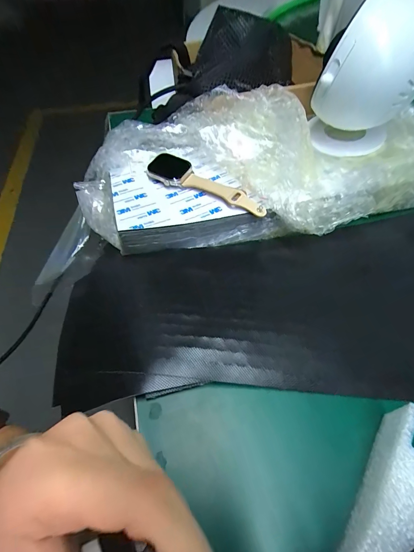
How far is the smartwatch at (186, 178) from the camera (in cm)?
29.1
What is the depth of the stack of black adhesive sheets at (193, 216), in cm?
30.6
